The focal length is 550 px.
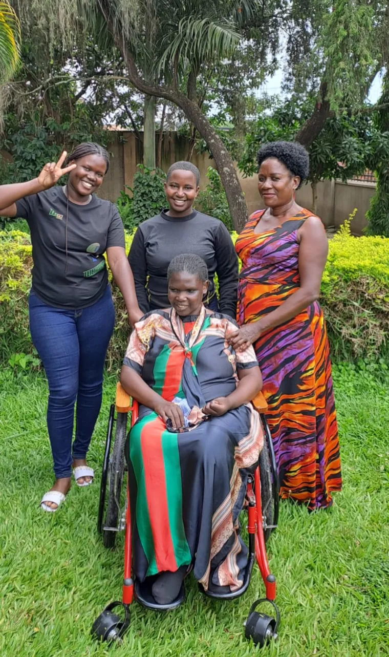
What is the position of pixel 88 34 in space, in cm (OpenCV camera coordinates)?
(-194, -540, 1020)

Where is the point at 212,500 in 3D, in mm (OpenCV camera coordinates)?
(72, 681, 2193)

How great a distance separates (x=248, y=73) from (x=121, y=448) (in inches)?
441

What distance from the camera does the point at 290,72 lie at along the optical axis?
1184 cm

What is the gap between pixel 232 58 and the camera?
36.7ft

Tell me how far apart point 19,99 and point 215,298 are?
10.2 meters

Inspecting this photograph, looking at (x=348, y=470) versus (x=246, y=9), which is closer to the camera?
(x=348, y=470)

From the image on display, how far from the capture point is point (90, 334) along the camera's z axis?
303 cm

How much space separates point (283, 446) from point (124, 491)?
0.97 metres

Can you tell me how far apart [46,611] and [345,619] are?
1.24 meters

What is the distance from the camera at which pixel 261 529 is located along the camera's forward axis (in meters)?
2.36

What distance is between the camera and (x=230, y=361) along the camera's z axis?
2.65 m

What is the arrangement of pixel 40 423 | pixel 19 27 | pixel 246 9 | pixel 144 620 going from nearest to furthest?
pixel 144 620 < pixel 40 423 < pixel 19 27 < pixel 246 9

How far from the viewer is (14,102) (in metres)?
11.4

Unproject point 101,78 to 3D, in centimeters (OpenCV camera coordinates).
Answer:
(-198, -533, 1180)

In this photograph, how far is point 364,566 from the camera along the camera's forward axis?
8.53ft

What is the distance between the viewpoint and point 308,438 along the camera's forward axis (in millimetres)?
2932

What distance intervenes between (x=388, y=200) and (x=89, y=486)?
28.6 ft

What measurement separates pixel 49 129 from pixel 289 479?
11.2m

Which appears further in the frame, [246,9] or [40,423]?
[246,9]

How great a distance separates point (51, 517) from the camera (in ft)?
9.63

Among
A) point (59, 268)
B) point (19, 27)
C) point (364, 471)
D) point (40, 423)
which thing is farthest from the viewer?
point (19, 27)

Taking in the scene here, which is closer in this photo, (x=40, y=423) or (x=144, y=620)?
(x=144, y=620)
